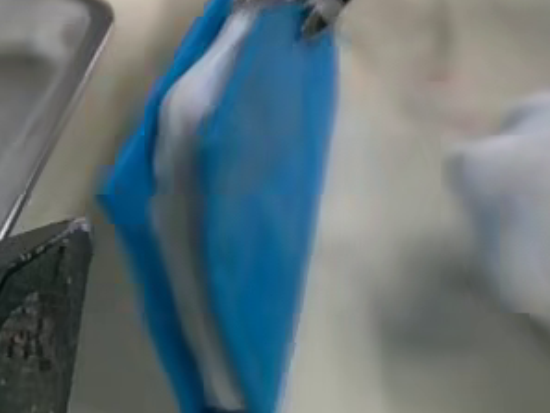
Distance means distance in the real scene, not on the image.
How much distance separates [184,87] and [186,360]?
56 mm

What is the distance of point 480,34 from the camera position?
33.2 cm

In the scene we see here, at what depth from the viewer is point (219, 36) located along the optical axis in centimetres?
16.1

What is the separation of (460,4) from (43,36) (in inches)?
7.95

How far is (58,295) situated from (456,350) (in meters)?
0.127

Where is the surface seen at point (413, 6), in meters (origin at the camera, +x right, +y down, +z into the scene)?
(0.069, -0.100, 0.359)

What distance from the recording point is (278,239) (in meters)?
0.182

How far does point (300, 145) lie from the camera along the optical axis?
0.695 ft

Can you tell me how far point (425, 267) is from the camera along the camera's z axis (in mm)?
212

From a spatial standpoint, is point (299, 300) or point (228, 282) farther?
point (299, 300)

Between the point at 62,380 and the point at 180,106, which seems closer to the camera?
the point at 62,380

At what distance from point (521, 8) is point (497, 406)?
0.774 ft

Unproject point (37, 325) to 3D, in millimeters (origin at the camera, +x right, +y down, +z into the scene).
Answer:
(-26, 13, 82)

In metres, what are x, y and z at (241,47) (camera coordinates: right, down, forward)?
(-0.007, -0.035, 0.157)

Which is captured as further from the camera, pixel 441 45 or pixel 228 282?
pixel 441 45

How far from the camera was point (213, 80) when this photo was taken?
0.472 ft

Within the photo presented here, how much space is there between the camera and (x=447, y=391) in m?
0.181

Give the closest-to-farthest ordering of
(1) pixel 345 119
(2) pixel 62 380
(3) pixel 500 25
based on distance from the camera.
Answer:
(2) pixel 62 380 → (1) pixel 345 119 → (3) pixel 500 25

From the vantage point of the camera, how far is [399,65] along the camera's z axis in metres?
0.313

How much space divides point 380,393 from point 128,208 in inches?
3.40

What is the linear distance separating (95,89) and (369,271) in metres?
0.153

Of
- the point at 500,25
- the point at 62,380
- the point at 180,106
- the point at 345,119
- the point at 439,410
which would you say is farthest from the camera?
the point at 500,25

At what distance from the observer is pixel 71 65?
301 mm
